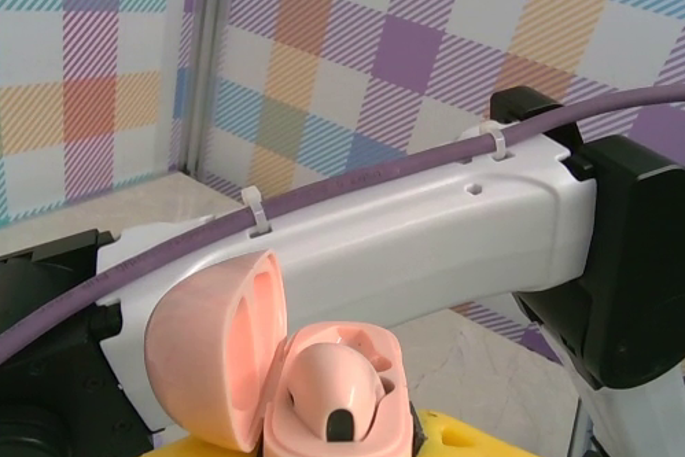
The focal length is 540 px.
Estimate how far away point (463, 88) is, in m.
0.73
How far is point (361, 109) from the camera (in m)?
0.82
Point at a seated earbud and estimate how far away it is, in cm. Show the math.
Pixel: (337, 391)
Endpoints: (288, 373), (375, 410)
Size in the image = √((375 - 288)² + (410 - 373)²) = 95 px
Actual size ≈ 1.3 cm
Depth = focal length × actual size / size in the image = 540 × 1.3 / 95 = 7.4 cm
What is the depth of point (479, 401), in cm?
61.4
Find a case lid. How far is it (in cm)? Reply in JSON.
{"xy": [218, 327], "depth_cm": 6.5}
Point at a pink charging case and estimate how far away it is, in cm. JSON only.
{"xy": [221, 354], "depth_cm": 6.3}
